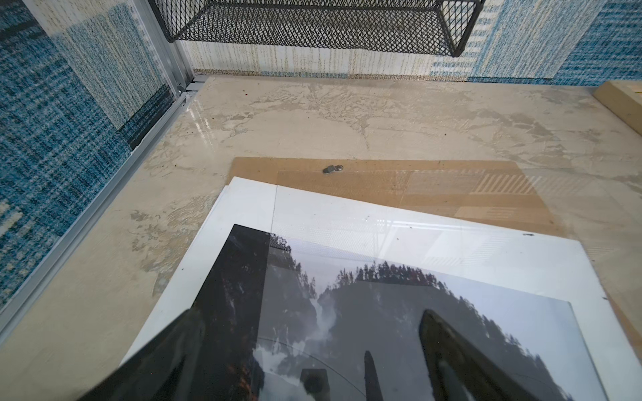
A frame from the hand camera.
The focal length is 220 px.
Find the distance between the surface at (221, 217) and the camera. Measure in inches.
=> 8.0 in
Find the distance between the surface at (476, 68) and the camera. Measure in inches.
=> 14.5 in
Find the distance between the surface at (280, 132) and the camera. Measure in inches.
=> 11.2 in
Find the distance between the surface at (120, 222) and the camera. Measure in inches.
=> 8.2 in
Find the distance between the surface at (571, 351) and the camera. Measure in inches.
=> 5.5 in
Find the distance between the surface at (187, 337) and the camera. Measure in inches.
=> 3.4 in
